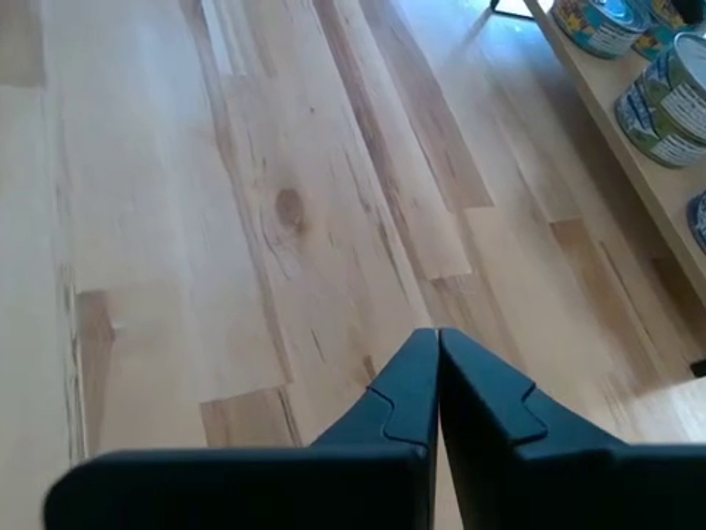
[request] Please estimate how far the point at (377, 296) lies from the tins at (699, 81). Use millimeters. Digits only.
[reply] 278
[request] Which is the far one, the point at (287, 361) or the point at (418, 127)?
[reply] point at (418, 127)
[request] In this picture, how far from the camera is the point at (166, 426)? Use millimeters. Digits only.
[reply] 215
[request] The point at (75, 433) vs the tins at (699, 81), which is nearer the lens?
[reply] point at (75, 433)
[request] Can you tell how far the point at (377, 296) is from the camera? Use millimeters. Digits only.
[reply] 280
